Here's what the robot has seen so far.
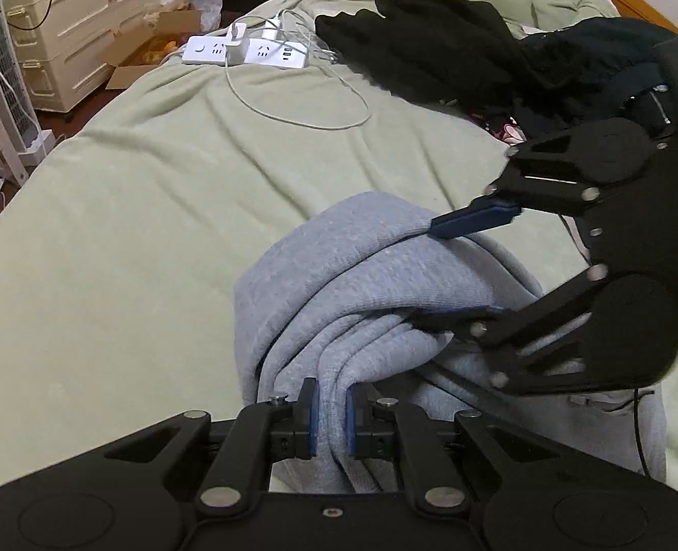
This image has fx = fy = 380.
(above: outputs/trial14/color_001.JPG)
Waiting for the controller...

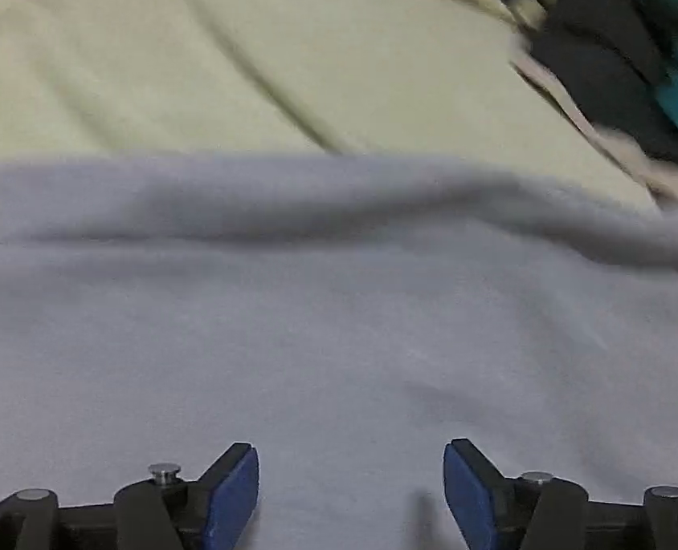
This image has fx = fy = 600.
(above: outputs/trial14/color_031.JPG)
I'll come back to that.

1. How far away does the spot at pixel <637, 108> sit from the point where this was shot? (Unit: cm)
40.4
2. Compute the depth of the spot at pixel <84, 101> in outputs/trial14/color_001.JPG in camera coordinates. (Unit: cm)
125.0
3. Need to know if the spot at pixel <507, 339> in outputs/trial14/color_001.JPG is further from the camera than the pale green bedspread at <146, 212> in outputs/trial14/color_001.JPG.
No.
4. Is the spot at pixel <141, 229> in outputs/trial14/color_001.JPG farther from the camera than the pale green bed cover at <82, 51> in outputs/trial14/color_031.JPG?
Yes.
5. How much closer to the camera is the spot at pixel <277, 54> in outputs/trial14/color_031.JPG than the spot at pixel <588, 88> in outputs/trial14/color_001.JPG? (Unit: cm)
19.8
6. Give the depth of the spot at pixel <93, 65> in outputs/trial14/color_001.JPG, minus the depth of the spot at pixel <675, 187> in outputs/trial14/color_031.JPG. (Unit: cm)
78.3
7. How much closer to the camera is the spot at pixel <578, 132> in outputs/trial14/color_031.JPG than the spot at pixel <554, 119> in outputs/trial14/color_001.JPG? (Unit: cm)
21.0
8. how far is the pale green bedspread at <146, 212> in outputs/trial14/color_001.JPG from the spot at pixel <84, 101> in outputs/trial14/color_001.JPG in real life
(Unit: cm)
141.5
